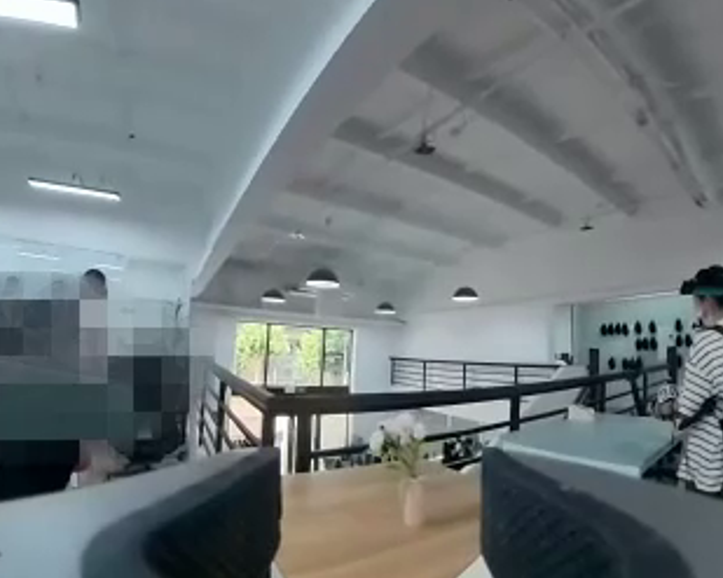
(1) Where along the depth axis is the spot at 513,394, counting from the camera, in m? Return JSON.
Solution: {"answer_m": 2.045}
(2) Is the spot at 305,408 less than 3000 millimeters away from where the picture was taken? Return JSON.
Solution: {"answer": true}
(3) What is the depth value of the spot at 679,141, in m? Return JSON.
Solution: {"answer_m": 2.887}
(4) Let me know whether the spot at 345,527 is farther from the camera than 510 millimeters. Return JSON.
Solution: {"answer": true}
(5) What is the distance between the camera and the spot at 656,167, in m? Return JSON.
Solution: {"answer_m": 3.690}
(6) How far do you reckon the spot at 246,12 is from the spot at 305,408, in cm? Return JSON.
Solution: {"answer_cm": 286.3}
